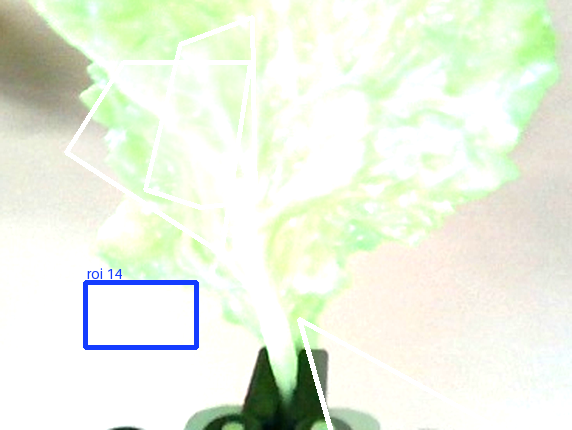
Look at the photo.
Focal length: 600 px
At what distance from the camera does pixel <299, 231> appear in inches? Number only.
5.9
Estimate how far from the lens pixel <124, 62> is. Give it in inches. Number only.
5.2
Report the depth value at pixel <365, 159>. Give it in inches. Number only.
5.6
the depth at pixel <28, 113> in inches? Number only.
11.3
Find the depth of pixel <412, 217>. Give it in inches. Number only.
6.2
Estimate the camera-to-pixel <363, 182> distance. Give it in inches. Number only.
5.7
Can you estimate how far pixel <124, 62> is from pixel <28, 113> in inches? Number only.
7.0
